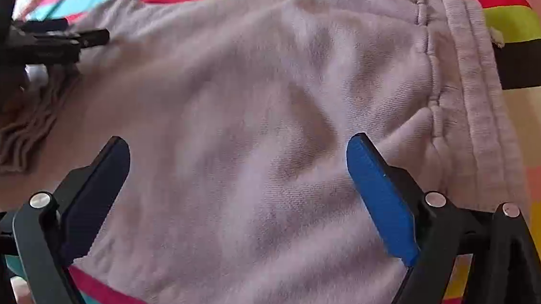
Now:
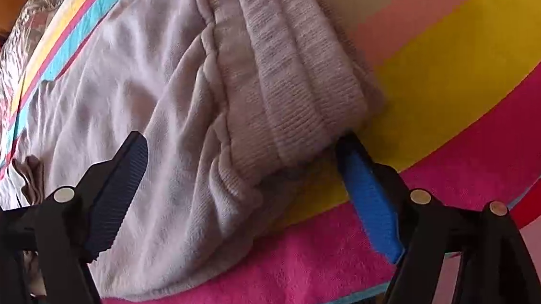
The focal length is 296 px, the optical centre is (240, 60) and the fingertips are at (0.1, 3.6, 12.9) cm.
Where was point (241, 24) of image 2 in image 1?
[466, 125]
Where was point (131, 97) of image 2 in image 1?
[301, 111]
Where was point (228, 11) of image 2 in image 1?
[455, 103]
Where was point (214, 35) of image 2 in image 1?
[444, 120]
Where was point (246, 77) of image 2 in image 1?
[467, 180]
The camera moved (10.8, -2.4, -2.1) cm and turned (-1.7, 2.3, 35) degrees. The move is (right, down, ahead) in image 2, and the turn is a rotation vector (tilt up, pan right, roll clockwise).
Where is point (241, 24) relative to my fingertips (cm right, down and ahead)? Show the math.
In image 1: (466, 125)
Lens distortion: too large to triangulate
Estimated depth ≈ 14.0 cm
Right of the camera = (x - centre x) × depth / focal length = (241 - 240) × 14.0 / 296 = 0.0 cm
Down from the camera = (y - centre y) × depth / focal length = (24 - 60) × 14.0 / 296 = -1.7 cm
Offset = (right, down, depth) - fingertips = (0.0, -1.7, 14.0) - (0.1, 3.6, 12.9) = (-0.1, -5.3, 1.1) cm
Would closing now pinch that exact spot? no
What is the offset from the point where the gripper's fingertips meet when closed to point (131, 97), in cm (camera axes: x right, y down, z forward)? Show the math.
In image 1: (301, 111)
Lens distortion: small
With the camera's turn undone = (301, 111) rotated by (1.7, -2.3, -35) degrees = (305, 62)
Parallax in x = 305 - 131 = 174 px
Pixels from centre = 305 - 240 = 65 px
Depth = (focal length × move right - pixels from centre × move ahead) / parallax = (296 × 10.8 - 65 × (-2.1)) / 174 = (3196.8 - (-136.5)) / 174 = 3333.3 / 174 = 19.2 cm
Right of the camera ≈ -7.5 cm
Down from the camera ≈ 2.5 cm
Offset = (right, down, depth) - fingertips = (-7.5, 2.5, 19.2) - (0.1, 3.6, 12.9) = (-7.6, -1.1, 6.3) cm
Would closing now pinch that exact spot? no
